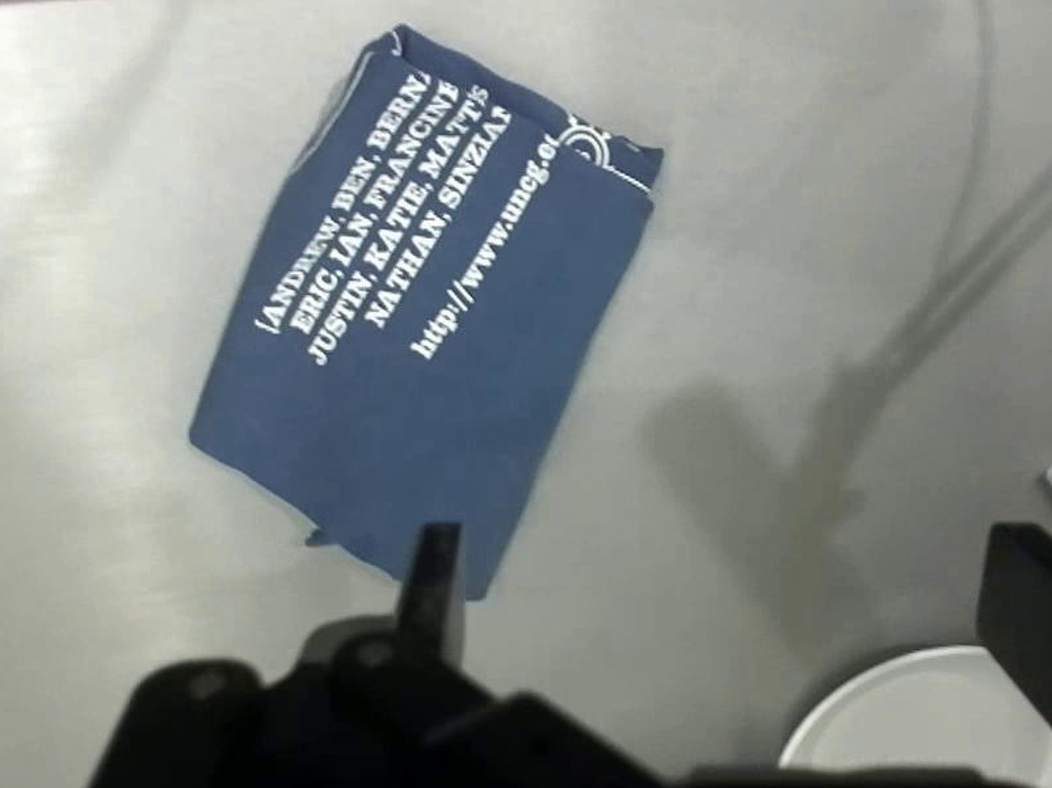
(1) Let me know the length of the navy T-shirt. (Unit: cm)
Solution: 25.5 cm
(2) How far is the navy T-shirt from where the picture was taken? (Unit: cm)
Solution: 47.3 cm
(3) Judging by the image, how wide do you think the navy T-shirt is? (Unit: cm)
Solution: 17.1 cm
